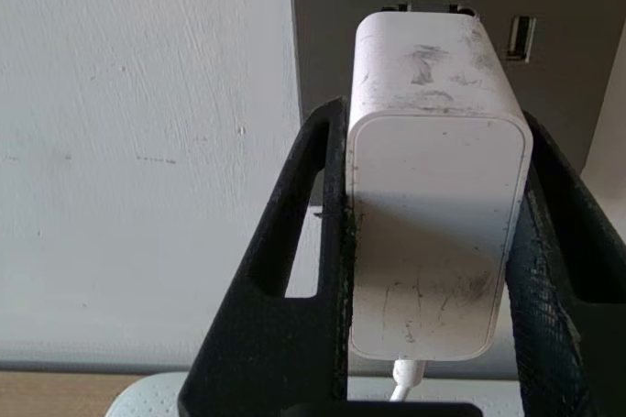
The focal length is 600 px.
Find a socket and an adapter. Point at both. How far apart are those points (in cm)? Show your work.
Socket: at (571, 47), depth ≈ 16.1 cm
Adapter: at (436, 192), depth ≈ 9.5 cm
Gap in the image plane ≈ 5.6 cm
Depth gap = 16.1 - 9.5 = 6.6 cm
Distance = √(gap in the image plane² + depth gap²) = √(5.6² + 6.6²) = 8.7 cm
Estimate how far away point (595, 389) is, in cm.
6.4
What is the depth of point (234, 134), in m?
0.19
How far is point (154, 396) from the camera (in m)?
0.21
